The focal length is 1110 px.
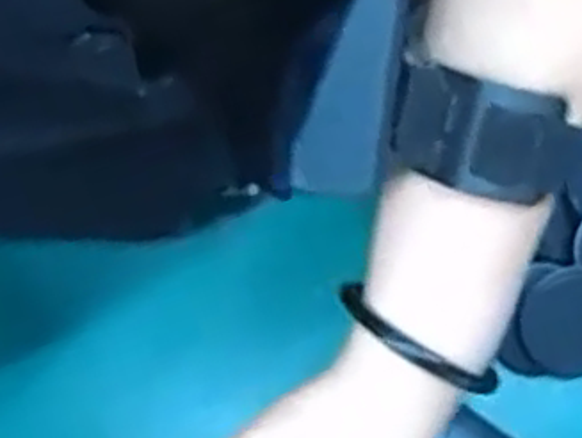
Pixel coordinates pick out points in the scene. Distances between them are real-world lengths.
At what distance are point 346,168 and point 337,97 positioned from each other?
0.071 feet

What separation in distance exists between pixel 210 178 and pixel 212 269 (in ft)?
0.345

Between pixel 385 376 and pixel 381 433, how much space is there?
1.8 cm

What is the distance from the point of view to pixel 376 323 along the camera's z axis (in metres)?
0.355

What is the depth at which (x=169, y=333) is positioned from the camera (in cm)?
54.4

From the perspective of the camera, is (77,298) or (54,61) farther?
(77,298)

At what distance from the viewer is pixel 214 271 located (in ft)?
1.805

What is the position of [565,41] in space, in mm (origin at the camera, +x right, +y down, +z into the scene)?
(83, -54, 329)

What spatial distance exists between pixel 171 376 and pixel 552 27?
283 mm

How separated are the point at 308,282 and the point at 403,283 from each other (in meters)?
0.193

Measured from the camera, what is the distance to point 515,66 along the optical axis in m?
0.332

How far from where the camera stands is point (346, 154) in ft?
1.093

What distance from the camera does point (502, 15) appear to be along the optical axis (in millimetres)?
331

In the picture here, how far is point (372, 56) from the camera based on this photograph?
330 millimetres

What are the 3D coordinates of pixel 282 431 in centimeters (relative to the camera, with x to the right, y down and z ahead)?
(-0.3, 6.7, 35.3)

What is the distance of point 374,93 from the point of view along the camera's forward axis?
331 mm

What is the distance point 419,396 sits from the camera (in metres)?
0.353

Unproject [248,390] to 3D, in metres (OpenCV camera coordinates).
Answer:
(-0.020, 0.082, 0.535)

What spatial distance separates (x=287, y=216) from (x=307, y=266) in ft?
0.088
